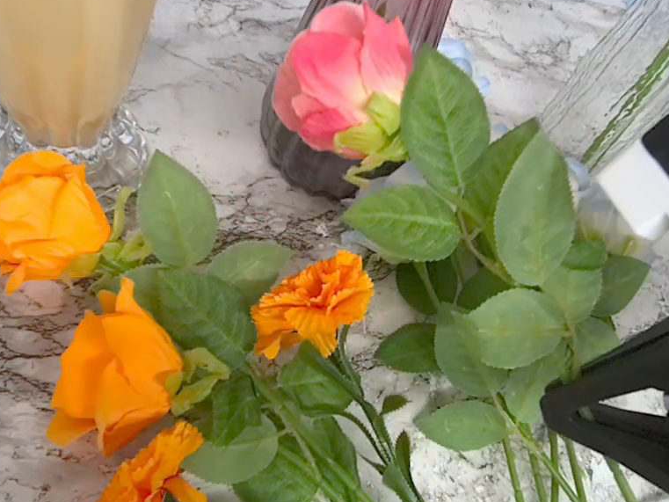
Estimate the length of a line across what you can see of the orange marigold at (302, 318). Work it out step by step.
True size ≈ 6.3 cm
Edges: (257, 343), (372, 282)
Apparent size = √((372 − 257)² + (343 − 282)²) = 130 px
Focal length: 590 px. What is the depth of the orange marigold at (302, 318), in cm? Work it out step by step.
Depth = focal length × true size / apparent size = 590 × 6.3 / 130 = 28.6 cm
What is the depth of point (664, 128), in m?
0.192
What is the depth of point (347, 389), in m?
0.309
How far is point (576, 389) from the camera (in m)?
0.248
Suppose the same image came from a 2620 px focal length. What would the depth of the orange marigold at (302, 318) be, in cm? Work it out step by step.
Depth = focal length × true size / apparent size = 2620 × 6.3 / 130 = 127.0 cm
